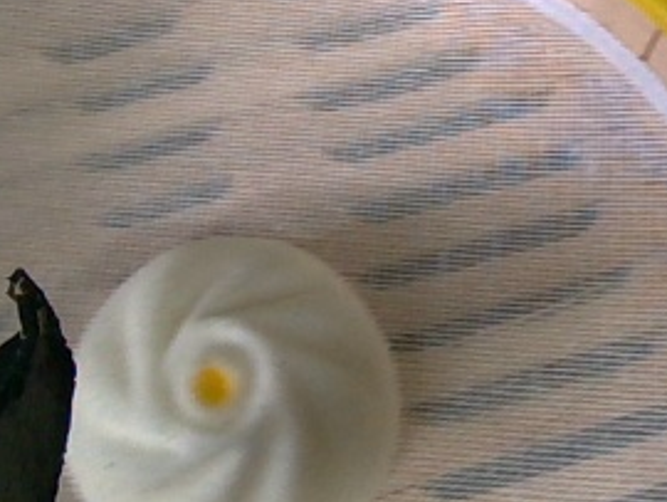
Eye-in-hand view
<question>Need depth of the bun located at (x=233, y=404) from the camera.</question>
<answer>Maybe 156 mm.</answer>
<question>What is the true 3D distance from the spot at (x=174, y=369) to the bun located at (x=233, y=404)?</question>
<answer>About 11 mm apart.</answer>
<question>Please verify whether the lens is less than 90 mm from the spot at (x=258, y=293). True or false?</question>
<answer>false</answer>
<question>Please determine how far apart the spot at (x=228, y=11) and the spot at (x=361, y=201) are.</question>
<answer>Straight line: 51 mm.</answer>
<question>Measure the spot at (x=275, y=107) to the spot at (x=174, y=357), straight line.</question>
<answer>Looks like 67 mm.</answer>
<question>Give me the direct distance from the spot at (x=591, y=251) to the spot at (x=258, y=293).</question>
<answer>I'd say 70 mm.</answer>
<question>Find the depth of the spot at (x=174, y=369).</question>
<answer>Roughly 160 mm from the viewpoint.</answer>
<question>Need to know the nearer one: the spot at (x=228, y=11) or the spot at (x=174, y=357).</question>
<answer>The spot at (x=174, y=357) is the nearer one.</answer>
